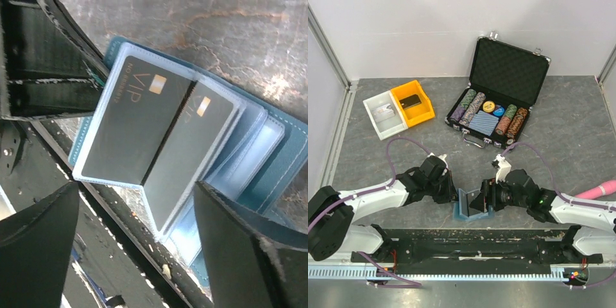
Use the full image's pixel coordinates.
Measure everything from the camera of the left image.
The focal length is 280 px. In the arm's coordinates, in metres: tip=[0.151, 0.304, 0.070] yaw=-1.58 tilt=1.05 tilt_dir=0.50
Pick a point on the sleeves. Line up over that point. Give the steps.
Sleeves: at (132, 128)
Where the gripper would land: (171, 180)
Error right in the picture ≈ -0.021 m
Error up in the picture ≈ 0.033 m
Picture right, in the arm's axes = (cos(yaw), sin(yaw)) = (cos(-1.58), sin(-1.58)) = (-0.009, -1.000)
Picture up, in the arm's axes = (-sin(yaw), cos(yaw)) = (1.000, -0.009)
Move = error right × picture right + error up × picture up = -0.021 × (-0.009, -1.000) + 0.033 × (1.000, -0.009) = (0.033, 0.021) m
Target = tip + move = (0.151, 0.304) + (0.033, 0.021) = (0.184, 0.325) m
Length of the move = √(0.033² + 0.021²) = 0.039 m
Lined up before the move (within 0.02 m)? 0.039 ≥ 0.02, so no
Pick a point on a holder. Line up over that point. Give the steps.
Holder: at (292, 149)
Where the gripper would land: (171, 180)
Error right in the picture ≈ 0.067 m
Error up in the picture ≈ 0.020 m
Picture right, in the arm's axes = (cos(yaw), sin(yaw)) = (cos(-1.58), sin(-1.58)) = (-0.009, -1.000)
Picture up, in the arm's axes = (-sin(yaw), cos(yaw)) = (1.000, -0.009)
Move = error right × picture right + error up × picture up = 0.067 × (-0.009, -1.000) + 0.020 × (1.000, -0.009) = (0.019, -0.067) m
Target = tip + move = (0.151, 0.304) + (0.019, -0.067) = (0.170, 0.237) m
Length of the move = √(0.019² + (-0.067)²) = 0.070 m
Lined up before the move (within 0.02 m)? 0.070 ≥ 0.02, so no
